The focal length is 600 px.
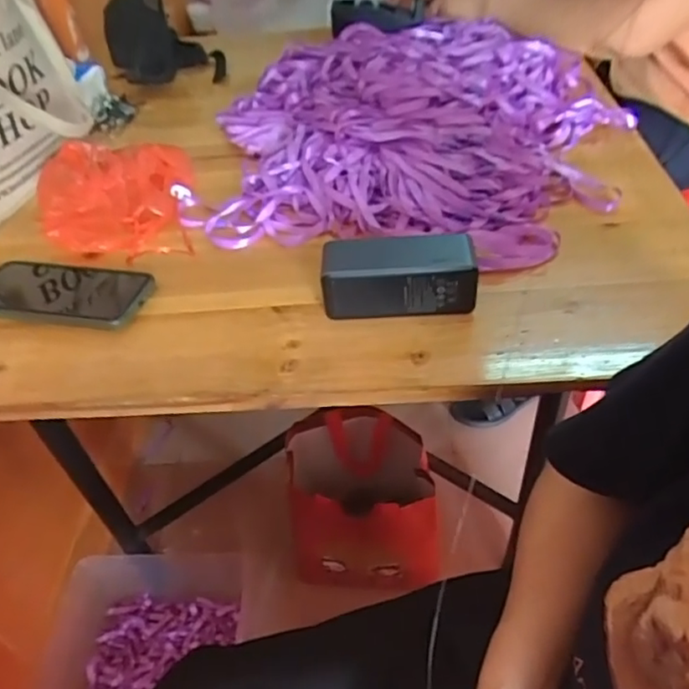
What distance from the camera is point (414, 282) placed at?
0.50 metres

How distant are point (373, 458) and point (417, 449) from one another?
0.08 m

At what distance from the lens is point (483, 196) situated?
1.990 feet

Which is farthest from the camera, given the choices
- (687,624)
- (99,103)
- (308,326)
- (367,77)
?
(99,103)

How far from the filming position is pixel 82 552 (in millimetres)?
1057

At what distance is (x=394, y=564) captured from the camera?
3.310 ft

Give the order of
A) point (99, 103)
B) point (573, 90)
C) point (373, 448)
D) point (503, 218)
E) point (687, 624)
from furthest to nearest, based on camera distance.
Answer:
1. point (373, 448)
2. point (99, 103)
3. point (573, 90)
4. point (503, 218)
5. point (687, 624)

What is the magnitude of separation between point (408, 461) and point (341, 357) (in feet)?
2.04

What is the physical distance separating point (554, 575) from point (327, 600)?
78.2 centimetres

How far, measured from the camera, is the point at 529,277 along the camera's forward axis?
55.9 centimetres

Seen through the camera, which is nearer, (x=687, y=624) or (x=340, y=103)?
(x=687, y=624)

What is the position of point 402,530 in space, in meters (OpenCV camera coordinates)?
(0.089, 0.287, 0.930)

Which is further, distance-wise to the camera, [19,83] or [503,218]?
[19,83]

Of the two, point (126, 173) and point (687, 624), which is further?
point (126, 173)

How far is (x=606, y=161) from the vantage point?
69.4 centimetres

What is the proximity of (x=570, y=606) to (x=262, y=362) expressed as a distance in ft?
0.95

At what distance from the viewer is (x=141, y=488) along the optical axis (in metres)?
1.33

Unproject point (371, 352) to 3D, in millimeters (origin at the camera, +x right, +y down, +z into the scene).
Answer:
(22, 6, 504)

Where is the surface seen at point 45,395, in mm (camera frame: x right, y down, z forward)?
(-244, 42, 499)

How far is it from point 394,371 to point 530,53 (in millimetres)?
542

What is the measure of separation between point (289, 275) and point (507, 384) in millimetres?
238

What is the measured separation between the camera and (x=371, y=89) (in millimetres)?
699

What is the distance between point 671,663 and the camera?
0.865 feet
